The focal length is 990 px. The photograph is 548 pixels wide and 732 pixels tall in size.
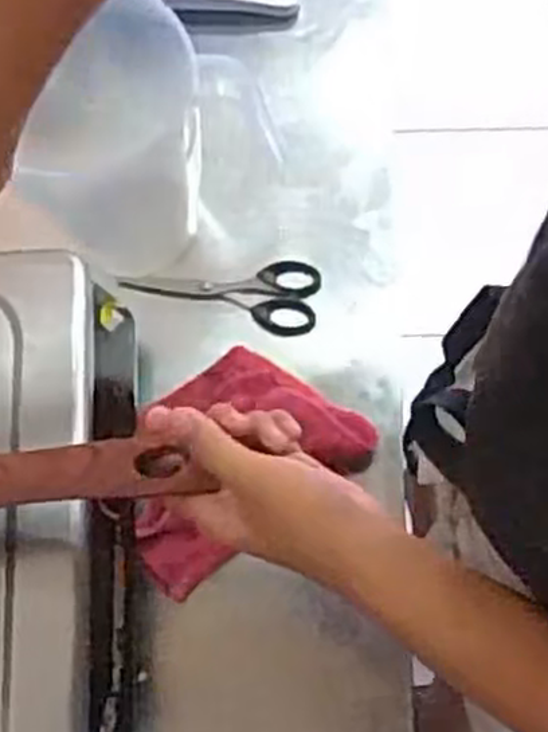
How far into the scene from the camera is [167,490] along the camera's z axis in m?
0.521

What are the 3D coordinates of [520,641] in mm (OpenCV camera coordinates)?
(118, 132, 456)

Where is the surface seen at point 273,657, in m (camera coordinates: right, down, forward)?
(0.000, 0.199, 0.659)

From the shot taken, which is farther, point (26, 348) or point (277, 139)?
point (277, 139)

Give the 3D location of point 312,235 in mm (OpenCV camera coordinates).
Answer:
(32, -103, 806)

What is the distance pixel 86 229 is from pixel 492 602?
0.420 m

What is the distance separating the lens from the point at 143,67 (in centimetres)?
83.6

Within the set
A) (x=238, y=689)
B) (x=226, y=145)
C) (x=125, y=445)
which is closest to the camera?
(x=125, y=445)

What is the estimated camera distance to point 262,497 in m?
0.494

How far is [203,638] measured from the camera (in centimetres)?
66.7

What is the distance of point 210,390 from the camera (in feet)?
2.444

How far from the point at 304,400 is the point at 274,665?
0.188m

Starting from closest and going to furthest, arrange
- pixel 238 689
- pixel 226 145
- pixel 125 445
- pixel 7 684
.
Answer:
pixel 125 445
pixel 7 684
pixel 238 689
pixel 226 145

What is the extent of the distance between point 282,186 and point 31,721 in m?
0.456

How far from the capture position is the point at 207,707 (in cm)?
65.1

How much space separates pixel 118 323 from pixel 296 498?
0.811 ft

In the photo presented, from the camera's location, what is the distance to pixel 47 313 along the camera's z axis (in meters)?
0.666

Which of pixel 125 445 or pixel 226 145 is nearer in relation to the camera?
pixel 125 445

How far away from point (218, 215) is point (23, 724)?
0.413 m

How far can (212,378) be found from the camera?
749 millimetres

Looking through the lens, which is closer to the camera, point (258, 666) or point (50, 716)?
point (50, 716)

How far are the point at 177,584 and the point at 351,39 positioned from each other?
49.1 centimetres

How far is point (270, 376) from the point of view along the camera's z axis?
72.9 centimetres
